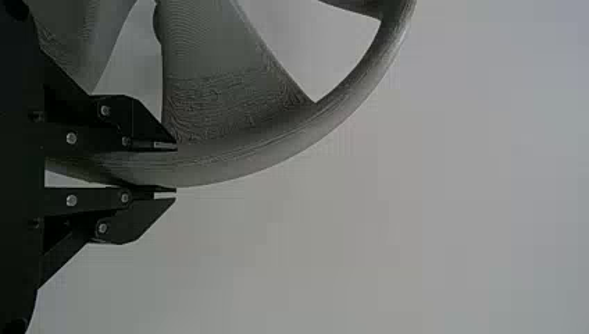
Does pixel (x=523, y=142) fall at a range of less than 24 centimetres from the camera? (yes/no)
No
I want to know how far pixel (x=284, y=153) is from the camera. [centimetres] No need to be exact. Digits only.
13
Length of the straight line joining pixel (x=566, y=169) and pixel (x=310, y=308)? [centimetres] No need to be exact. Digits only.
30
How far into the scene is pixel (x=491, y=18), counting from the camera? [centimetres] No need to be exact. Digits only.
33
How far does the camera sit from pixel (x=448, y=48)? [centimetres] No need to be exact. Digits only.
33
